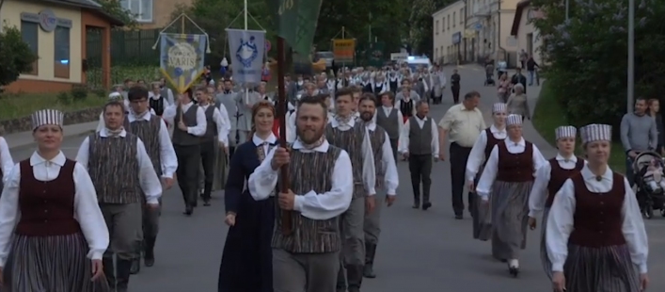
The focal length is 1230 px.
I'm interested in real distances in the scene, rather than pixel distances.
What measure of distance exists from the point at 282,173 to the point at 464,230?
381 inches

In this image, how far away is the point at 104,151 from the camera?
1031cm

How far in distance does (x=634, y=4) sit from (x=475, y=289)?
722 inches

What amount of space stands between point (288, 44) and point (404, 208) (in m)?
12.8

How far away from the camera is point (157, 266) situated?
12888 millimetres

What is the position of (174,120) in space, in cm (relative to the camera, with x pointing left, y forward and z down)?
(243, 1884, -40)

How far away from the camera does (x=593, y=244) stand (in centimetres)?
743

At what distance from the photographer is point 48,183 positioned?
22.9 ft

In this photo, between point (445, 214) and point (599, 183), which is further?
point (445, 214)

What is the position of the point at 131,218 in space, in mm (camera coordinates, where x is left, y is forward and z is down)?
(1699, 10310, 607)

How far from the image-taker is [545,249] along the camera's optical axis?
7.79m

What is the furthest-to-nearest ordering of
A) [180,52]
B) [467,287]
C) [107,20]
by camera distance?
[107,20] > [180,52] > [467,287]

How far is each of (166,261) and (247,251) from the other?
4436 mm

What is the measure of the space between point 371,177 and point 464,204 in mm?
9206

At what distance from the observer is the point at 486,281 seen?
40.0 ft

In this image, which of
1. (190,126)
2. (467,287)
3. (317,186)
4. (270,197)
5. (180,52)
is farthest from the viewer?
(180,52)

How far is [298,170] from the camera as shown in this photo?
7.11 m

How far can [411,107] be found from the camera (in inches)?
960

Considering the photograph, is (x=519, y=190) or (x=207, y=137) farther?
(x=207, y=137)

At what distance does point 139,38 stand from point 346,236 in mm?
41970

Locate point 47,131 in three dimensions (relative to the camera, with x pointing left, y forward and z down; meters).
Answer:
(1.66, 7.10, -0.09)

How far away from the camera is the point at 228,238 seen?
9.06 m

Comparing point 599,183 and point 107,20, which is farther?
point 107,20
